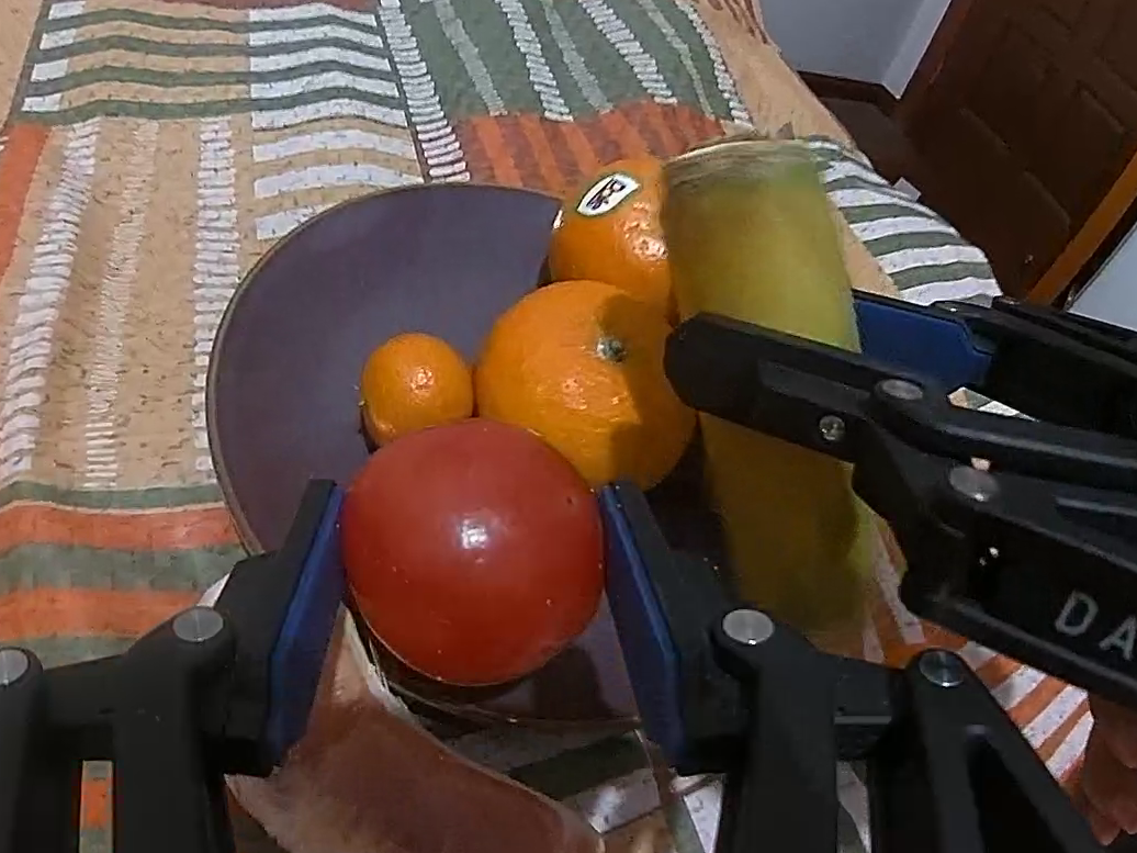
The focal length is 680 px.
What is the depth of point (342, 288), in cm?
21.3
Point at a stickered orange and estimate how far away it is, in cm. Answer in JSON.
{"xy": [614, 239], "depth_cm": 20.4}
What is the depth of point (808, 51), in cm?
170.2
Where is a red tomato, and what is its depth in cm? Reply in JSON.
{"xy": [476, 552], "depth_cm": 10.0}
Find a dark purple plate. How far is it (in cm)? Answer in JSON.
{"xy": [367, 278], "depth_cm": 21.8}
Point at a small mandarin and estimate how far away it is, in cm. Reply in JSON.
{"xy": [416, 388], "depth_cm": 16.8}
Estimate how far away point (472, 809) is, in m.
0.117
